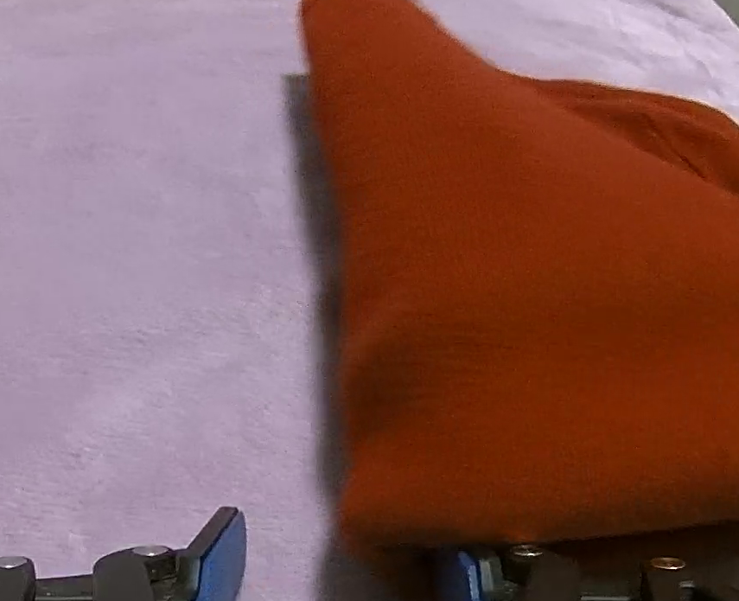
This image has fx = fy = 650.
1. From where the camera sits, does the point at <38, 78> lie nearer than the point at <426, 211>? Write 1 for yes and 0 for no.
0
2. I'd like the distance from the camera to the point at <315, 361>.
19.2 cm.
3. is the point at <630, 416> more distant from the lens than the point at <169, 126>
Write 1 for yes and 0 for no.
0
4. please estimate depth for the point at <603, 325>
13.2 cm.
5. How far does the point at <272, 408> lie from the point of view of this shot?
17.7 cm.
6. Give me the direct distance from the point at <38, 78> to the point at <630, 416>.
28.1 cm.
